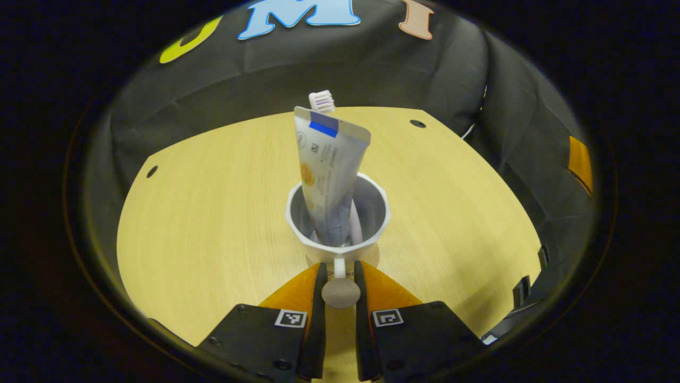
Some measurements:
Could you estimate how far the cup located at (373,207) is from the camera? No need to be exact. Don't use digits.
one hundred fifty-seven millimetres
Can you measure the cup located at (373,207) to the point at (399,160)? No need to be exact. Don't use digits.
two hundred twenty-four millimetres
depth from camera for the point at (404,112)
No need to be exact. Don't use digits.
five hundred eleven millimetres
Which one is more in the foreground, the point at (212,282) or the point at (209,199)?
the point at (212,282)
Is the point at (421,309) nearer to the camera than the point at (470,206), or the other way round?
the point at (421,309)
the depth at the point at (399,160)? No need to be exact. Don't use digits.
three hundred thirty-five millimetres
